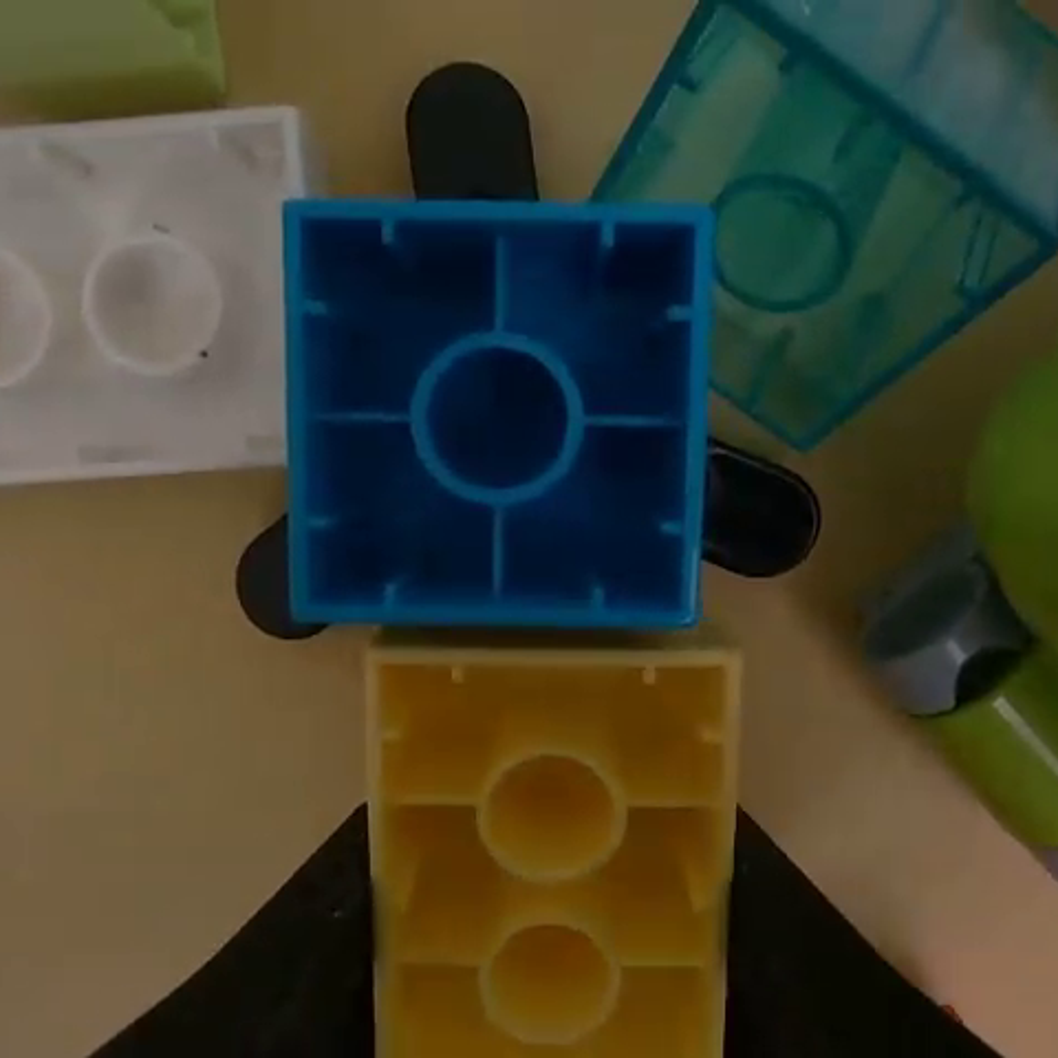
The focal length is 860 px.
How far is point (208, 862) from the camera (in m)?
0.10
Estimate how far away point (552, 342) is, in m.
0.07
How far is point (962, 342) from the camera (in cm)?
9.1
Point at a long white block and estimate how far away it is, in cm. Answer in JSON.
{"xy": [60, 298], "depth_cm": 8.0}
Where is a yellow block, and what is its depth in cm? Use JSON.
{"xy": [552, 847], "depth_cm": 7.4}
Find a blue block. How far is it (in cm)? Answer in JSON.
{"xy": [499, 413], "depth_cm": 7.1}
